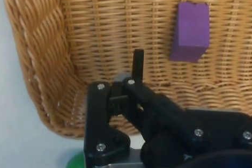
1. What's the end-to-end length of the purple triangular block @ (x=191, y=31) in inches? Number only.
2.2
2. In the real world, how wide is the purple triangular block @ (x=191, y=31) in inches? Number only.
1.3
